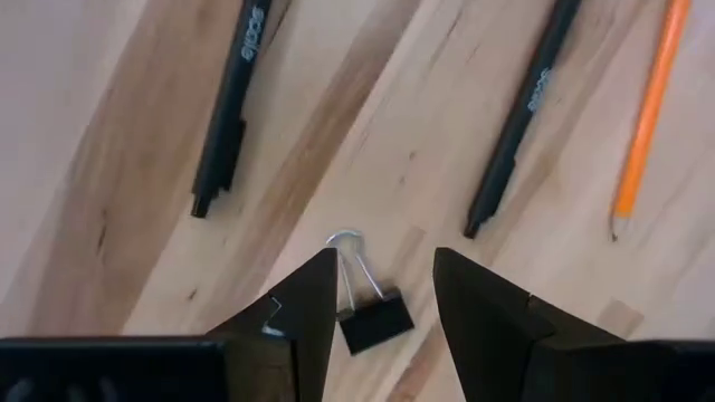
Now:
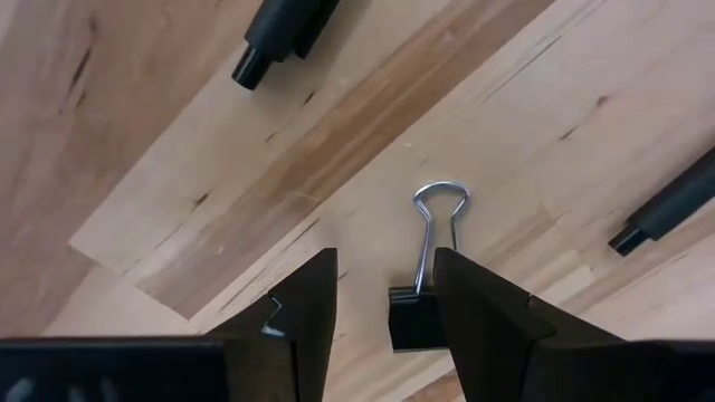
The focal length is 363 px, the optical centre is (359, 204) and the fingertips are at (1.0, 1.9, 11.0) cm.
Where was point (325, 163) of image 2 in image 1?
[263, 245]
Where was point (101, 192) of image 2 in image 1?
[128, 310]
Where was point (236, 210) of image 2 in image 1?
[216, 294]
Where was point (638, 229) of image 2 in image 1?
[474, 219]
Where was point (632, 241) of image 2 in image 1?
[474, 228]
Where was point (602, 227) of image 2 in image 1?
[456, 224]
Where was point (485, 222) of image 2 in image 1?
[379, 248]
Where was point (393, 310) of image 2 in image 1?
[341, 328]
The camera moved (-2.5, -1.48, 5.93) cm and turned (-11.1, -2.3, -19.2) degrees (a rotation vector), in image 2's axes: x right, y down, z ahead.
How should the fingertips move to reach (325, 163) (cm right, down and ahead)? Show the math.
In image 1: (263, 245)
Lens distortion: small
Corrected for the turn = (263, 245) rotated by (11.1, 2.3, 19.2) degrees = (281, 144)
Shift in x = 281 - 325 = -44 px
Pixels from centre = 281 - 359 = -78 px
Depth = (focal length * move right - pixels from centre * move ahead) / shift = (363 * (-2.5) - (-78) * 5.93) / (-44) = (-907.5 - (-462.54)) / (-44) = -444.96 / (-44) = 10.1 cm
Right of the camera = (x - centre x) * depth / focal length = (325 - 359) * 10.1 / 363 = -0.9 cm
Down from the camera = (y - centre y) * depth / focal length = (163 - 204) * 10.1 / 363 = -1.1 cm
From the fingertips = (right, down, depth) - fingertips = (-0.9, -1.1, 10.1) - (1.0, 1.9, 11.0) = (-1.9, -3.0, -0.9) cm
Between the fingers? no
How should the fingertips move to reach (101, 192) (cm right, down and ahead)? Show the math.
In image 1: (128, 310)
Lens distortion: small
Corrected for the turn = (128, 310) rotated by (11.1, 2.3, 19.2) degrees = (142, 161)
Shift in x = 142 - 101 = 41 px
Pixels from centre = 142 - 359 = -217 px
Depth = (focal length * move right - pixels from centre * move ahead) / shift = (363 * (-2.5) - (-217) * 5.93) / 41 = (-907.5 - (-1286.81)) / 41 = 379.31 / 41 = 9.3 cm
Right of the camera = (x - centre x) * depth / focal length = (101 - 359) * 9.3 / 363 = -6.6 cm
Down from the camera = (y - centre y) * depth / focal length = (192 - 204) * 9.3 / 363 = -0.3 cm
From the fingertips = (right, down, depth) - fingertips = (-6.6, -0.3, 9.3) - (1.0, 1.9, 11.0) = (-7.6, -2.2, -1.7) cm
Between the fingers? no
